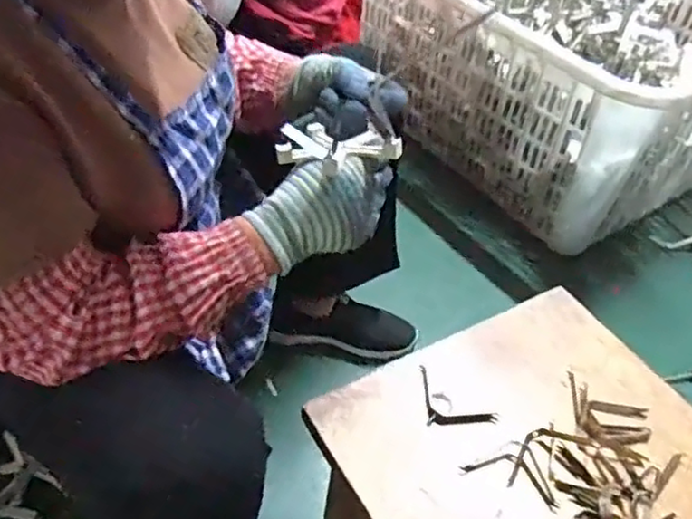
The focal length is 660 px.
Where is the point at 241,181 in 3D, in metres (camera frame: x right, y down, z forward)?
(-0.127, -0.094, 0.787)

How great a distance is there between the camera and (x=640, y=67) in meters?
1.073

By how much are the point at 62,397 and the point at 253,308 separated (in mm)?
304

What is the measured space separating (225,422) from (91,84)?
59.8 centimetres

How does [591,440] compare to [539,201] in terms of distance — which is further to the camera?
[539,201]

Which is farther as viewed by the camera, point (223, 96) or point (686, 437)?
point (223, 96)

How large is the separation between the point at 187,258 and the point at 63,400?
0.492 metres

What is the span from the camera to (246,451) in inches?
36.74

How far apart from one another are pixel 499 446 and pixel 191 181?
33.8 centimetres

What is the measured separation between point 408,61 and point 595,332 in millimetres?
870

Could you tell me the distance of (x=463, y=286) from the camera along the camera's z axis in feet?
4.015

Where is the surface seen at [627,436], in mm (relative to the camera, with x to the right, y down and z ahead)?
(228, 143, 548)

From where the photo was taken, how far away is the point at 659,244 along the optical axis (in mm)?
1336

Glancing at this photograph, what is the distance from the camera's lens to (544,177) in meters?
1.202

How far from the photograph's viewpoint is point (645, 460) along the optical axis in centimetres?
53.3

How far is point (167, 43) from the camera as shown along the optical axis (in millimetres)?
559

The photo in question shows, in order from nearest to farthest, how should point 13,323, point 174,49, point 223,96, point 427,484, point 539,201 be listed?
point 13,323
point 427,484
point 174,49
point 223,96
point 539,201

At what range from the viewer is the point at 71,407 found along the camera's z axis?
35.58 inches

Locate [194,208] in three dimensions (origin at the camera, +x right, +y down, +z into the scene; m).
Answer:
(-0.136, -0.046, 0.582)

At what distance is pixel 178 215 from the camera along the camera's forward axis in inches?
22.35

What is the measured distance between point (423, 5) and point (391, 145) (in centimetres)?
76.7

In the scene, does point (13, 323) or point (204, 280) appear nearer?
point (13, 323)

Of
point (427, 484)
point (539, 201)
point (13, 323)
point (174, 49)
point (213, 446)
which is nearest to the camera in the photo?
point (13, 323)
